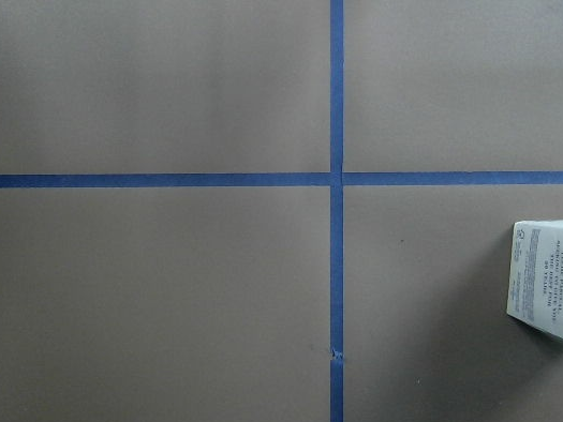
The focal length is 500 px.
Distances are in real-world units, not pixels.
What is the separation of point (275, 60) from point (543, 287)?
0.242 metres

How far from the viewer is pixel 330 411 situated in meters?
0.381

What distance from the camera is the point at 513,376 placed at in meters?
0.386

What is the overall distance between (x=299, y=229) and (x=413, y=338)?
119 mm

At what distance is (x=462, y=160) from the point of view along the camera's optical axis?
0.376 metres

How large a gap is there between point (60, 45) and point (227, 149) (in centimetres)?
14.5

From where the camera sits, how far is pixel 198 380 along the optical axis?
0.375 m

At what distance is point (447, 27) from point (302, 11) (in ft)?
0.351

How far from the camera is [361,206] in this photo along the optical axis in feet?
1.229

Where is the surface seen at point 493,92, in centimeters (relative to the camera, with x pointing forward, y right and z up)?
(37.5, 15.6, 8.8)

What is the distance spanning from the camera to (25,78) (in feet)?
1.178

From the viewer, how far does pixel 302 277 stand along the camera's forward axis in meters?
0.375

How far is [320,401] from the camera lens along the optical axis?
0.380m

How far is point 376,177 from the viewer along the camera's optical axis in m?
0.374

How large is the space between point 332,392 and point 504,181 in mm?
204

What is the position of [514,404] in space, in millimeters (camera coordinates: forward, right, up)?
(387, 177, -147)

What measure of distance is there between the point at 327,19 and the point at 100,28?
0.167m

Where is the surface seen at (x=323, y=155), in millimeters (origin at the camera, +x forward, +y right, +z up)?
(371, 31, 41)
